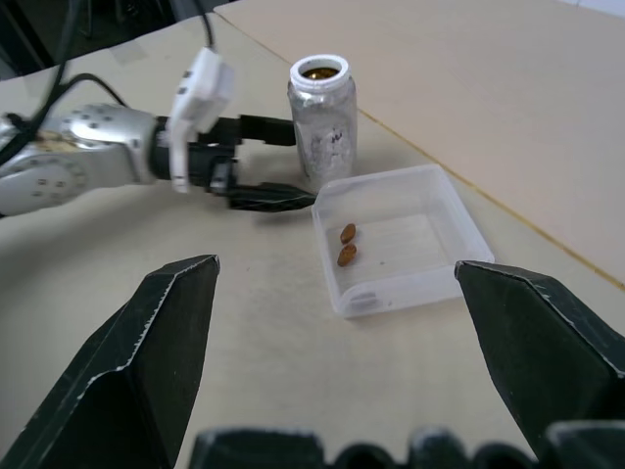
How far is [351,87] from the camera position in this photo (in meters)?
0.290

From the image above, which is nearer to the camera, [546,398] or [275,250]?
[546,398]

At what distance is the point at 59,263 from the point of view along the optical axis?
32.2 centimetres

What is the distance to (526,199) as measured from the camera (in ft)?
1.056

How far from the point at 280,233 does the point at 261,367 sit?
114 millimetres

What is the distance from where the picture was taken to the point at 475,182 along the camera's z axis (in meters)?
0.339

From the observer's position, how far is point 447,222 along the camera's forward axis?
309 mm

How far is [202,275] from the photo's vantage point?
0.292ft

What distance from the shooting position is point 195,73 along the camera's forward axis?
262mm

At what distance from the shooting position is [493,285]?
8.5cm

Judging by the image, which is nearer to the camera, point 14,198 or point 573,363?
point 573,363

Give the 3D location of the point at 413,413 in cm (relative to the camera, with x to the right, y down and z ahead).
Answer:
(6.0, 10.5, 22.6)

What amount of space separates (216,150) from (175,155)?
0.032m

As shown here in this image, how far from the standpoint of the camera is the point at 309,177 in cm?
34.8

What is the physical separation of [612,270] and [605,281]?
0.012m

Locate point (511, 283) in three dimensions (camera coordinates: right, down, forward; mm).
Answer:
(40, 10, 78)

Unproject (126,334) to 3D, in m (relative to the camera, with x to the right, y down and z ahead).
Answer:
(-0.030, 0.016, 0.061)

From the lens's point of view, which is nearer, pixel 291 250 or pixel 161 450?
pixel 161 450

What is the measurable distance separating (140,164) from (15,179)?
0.279 ft

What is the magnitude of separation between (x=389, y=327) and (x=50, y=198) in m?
0.271

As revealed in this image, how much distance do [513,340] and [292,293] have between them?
0.716 feet
